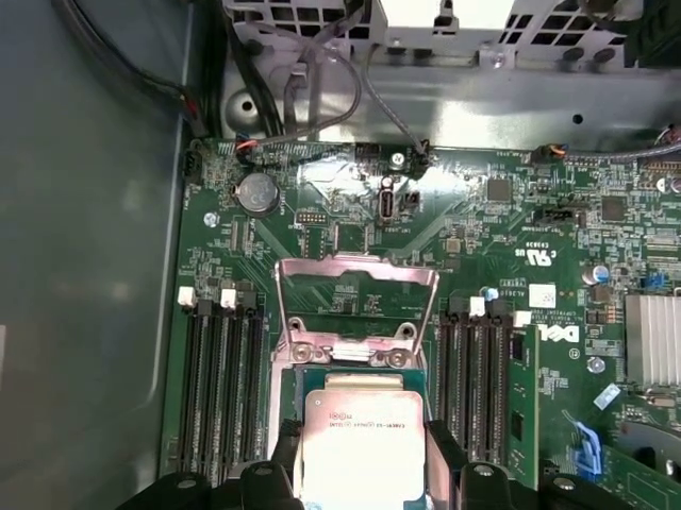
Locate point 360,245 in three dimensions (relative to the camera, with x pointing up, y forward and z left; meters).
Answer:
(0.007, 0.214, -0.010)

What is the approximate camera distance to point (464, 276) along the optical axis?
210 mm

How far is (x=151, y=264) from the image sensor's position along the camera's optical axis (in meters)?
0.20

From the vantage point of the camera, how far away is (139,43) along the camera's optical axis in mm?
173

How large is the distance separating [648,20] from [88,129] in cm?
21.5

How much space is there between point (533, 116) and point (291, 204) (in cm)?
14.3

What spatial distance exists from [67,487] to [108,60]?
0.15 meters

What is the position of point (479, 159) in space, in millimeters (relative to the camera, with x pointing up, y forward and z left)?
(52, 217, -71)

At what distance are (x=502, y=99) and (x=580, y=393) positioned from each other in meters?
0.16

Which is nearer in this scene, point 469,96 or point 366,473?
point 366,473

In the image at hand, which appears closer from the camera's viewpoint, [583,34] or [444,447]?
[444,447]

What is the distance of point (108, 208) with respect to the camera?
0.521 feet

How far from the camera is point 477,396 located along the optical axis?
200mm

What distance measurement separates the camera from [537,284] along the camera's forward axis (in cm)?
20.9

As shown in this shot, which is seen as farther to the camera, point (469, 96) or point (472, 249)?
point (469, 96)

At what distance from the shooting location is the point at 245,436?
0.20 m

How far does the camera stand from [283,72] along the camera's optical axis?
242 millimetres

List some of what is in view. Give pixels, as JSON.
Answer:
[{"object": "cpu cover", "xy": [356, 270]}]
